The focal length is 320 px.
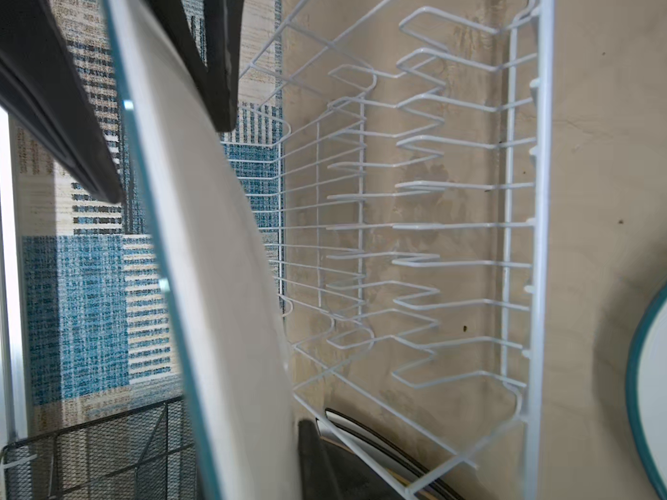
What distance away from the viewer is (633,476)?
0.212m

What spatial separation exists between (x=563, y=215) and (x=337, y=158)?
250 mm

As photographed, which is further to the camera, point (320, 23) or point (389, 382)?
point (320, 23)

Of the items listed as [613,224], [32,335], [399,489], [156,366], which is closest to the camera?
[399,489]

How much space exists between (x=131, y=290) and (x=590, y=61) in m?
0.538

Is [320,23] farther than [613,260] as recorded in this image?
Yes

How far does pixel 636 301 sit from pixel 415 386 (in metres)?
0.181

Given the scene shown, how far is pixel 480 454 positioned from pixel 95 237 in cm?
50.8

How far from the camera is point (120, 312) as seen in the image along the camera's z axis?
1.442 feet

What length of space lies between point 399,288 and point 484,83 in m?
0.182

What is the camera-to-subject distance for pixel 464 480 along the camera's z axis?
0.295 metres

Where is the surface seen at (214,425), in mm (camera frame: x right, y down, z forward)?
(-20, 27, 50)

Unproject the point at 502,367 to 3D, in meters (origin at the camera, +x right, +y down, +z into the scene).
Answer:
(0.127, 0.085, 0.267)

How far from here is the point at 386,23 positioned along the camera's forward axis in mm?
348

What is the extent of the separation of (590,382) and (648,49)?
181 millimetres

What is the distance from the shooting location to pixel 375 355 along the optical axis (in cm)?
37.7

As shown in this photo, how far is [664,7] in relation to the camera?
19.7 centimetres

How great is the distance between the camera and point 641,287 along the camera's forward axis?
20.7 cm

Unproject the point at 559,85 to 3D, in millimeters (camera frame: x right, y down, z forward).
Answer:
(144, -99, 233)

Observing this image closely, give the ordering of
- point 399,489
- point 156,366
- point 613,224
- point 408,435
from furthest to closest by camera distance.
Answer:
1. point 156,366
2. point 408,435
3. point 613,224
4. point 399,489

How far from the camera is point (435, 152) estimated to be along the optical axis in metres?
0.304

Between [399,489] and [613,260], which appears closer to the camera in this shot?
[399,489]

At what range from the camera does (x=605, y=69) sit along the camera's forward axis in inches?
8.51
